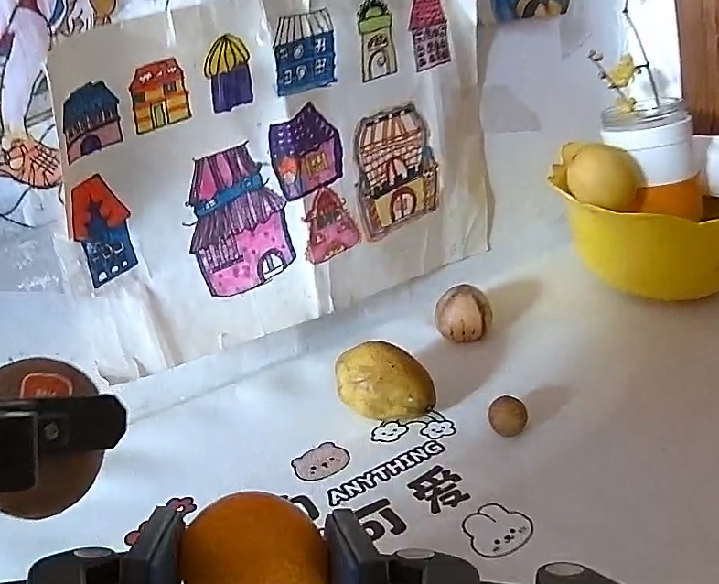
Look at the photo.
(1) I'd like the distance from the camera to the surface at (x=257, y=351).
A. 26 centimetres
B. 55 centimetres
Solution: B. 55 centimetres
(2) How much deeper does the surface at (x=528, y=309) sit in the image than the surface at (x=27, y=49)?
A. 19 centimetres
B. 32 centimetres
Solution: A. 19 centimetres
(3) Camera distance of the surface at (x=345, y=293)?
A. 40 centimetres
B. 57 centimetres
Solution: B. 57 centimetres
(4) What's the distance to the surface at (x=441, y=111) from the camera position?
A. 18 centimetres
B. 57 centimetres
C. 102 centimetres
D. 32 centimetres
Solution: B. 57 centimetres
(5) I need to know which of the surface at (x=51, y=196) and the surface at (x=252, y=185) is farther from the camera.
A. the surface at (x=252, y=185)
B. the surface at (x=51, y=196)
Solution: A. the surface at (x=252, y=185)
